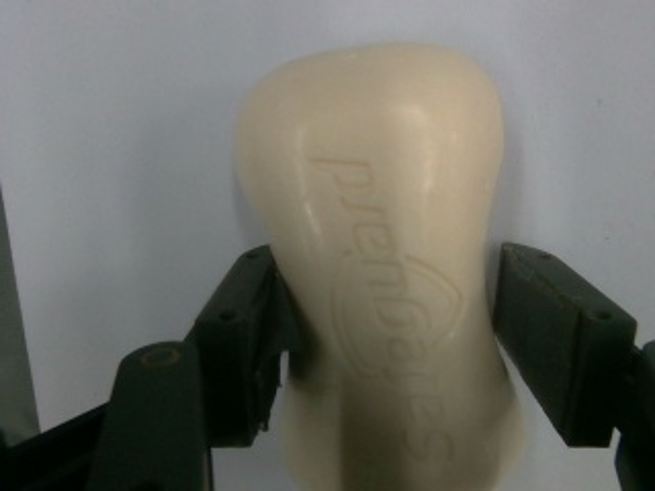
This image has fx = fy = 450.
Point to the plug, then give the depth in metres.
I can't tell, because I don't see any plug.
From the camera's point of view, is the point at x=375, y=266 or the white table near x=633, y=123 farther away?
The white table near x=633, y=123.
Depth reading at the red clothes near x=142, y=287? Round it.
I can't find the red clothes in this picture.
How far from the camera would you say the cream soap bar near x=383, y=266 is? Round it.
0.08 meters.
